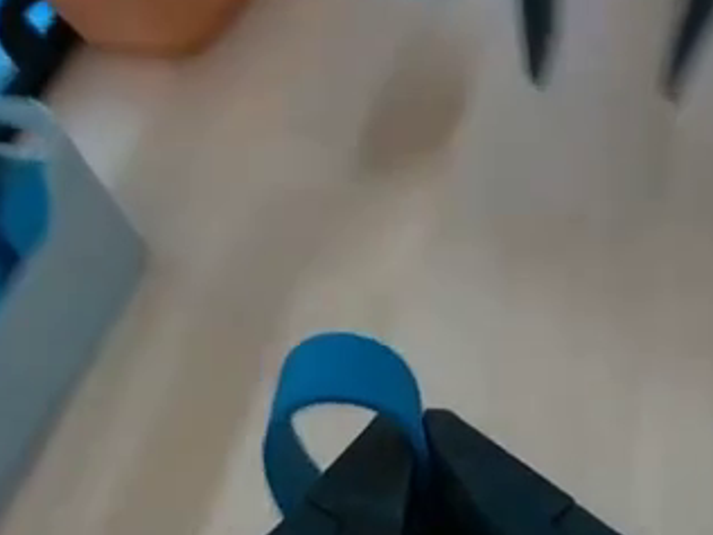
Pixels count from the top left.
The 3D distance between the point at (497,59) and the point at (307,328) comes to 6.2 in.
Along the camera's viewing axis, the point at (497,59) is 13.7 in out.
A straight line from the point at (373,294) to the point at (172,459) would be 4.0 in long.
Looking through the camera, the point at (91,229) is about 12.5 in away.
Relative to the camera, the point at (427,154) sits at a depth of 13.0 in.
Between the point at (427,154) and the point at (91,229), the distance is 5.9 in.
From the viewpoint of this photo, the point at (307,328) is 11.6 in away.
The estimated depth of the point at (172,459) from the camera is 11.0 in.
